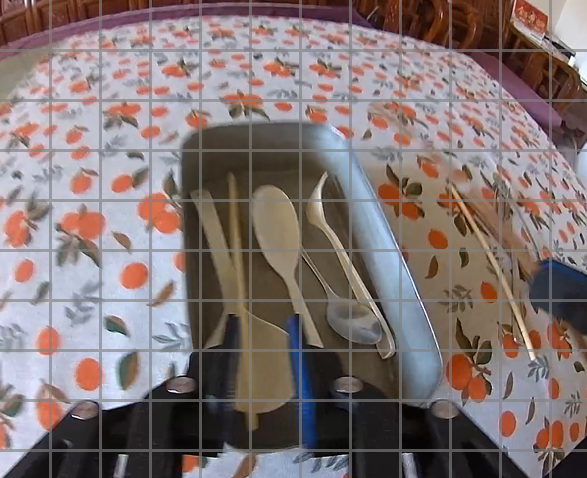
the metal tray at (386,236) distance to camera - 0.190 m
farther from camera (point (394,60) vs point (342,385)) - point (394,60)
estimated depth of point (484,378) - 0.195 m
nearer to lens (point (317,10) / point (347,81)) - point (347,81)
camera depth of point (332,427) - 0.069 m
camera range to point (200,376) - 0.084 m
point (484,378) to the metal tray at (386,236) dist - 0.140 m
